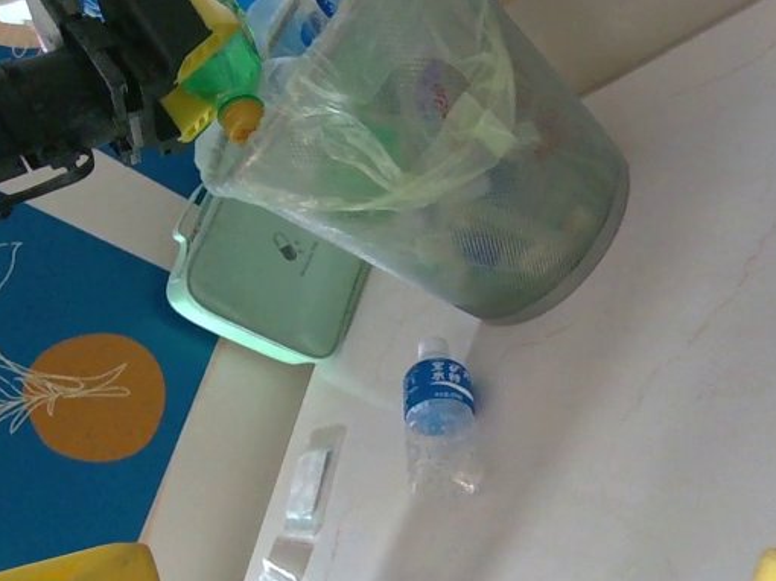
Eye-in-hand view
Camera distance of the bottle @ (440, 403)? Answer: 52.2 cm
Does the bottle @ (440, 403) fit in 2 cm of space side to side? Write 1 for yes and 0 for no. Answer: 0
